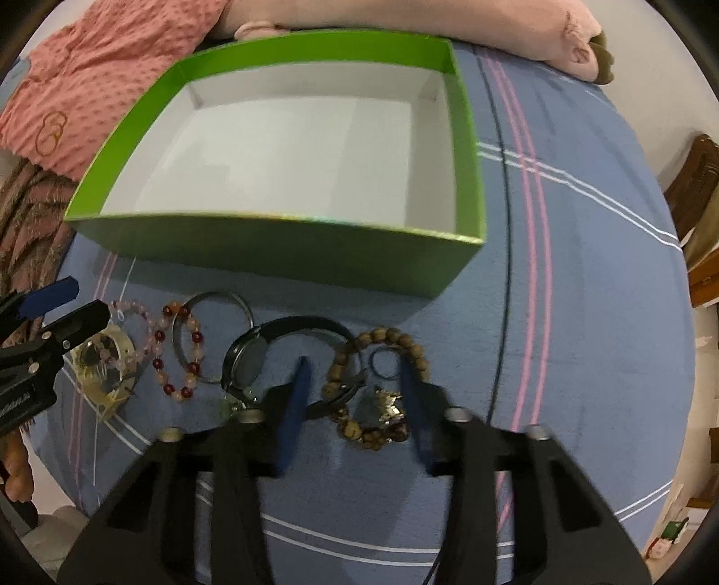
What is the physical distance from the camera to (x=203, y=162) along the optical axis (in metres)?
0.20

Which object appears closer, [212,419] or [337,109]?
[212,419]

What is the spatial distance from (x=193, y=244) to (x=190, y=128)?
198 mm

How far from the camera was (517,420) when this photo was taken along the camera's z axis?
0.14 metres

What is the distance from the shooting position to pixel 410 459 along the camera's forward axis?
0.14 meters

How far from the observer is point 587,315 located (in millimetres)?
156

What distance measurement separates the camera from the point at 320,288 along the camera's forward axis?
16.9 cm

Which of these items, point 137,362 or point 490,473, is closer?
point 490,473

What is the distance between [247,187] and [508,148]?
0.23 metres

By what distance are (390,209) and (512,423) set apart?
0.16m

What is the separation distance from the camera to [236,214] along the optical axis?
0.10 metres

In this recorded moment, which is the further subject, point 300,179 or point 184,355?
point 300,179

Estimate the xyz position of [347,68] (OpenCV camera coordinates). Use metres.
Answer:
(-0.007, -0.208, 0.193)

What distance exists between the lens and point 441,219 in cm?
15.3

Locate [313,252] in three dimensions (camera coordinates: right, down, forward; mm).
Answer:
(-19, -19, 126)

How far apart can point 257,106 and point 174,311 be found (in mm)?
215

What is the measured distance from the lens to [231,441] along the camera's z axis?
63 mm

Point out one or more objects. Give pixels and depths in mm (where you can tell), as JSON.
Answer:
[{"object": "wooden bead bracelet", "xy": [377, 382]}, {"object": "bed", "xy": [584, 315], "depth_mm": 156}, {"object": "green box", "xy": [279, 247], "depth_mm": 126}]
